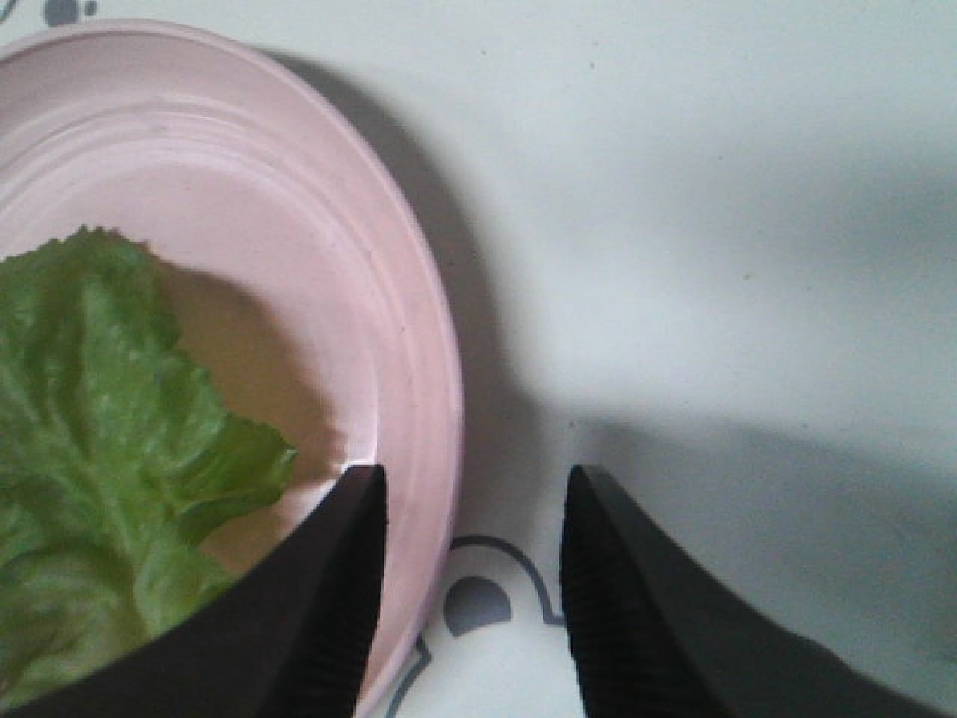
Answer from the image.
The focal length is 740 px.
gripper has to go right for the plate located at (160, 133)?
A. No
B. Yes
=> A
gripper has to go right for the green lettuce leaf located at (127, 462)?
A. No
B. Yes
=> A
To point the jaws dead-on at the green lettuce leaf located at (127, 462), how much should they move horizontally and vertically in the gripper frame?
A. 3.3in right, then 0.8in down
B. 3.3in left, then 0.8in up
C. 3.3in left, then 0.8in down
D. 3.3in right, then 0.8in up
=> C
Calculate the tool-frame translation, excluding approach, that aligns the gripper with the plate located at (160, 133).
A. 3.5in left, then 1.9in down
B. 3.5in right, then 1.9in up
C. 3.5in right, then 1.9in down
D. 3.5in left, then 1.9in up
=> D
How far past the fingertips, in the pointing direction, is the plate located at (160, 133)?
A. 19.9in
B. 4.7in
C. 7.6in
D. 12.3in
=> B
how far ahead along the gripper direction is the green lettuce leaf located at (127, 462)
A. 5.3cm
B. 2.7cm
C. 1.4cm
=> A
